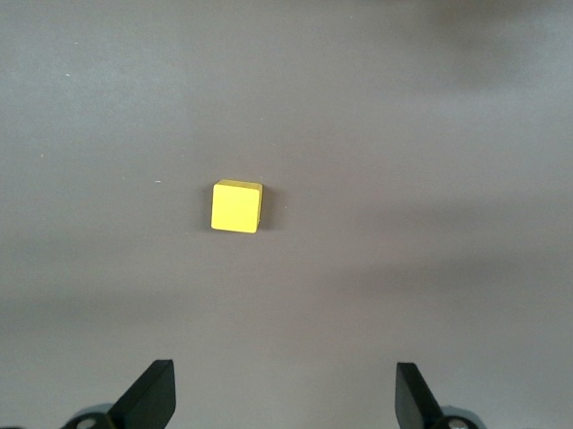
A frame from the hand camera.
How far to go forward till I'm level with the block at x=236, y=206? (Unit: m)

Roughly 0.252 m.

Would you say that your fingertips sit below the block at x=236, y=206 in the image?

Yes.

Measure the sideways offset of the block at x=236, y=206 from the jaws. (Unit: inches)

Left: 2.7 in.

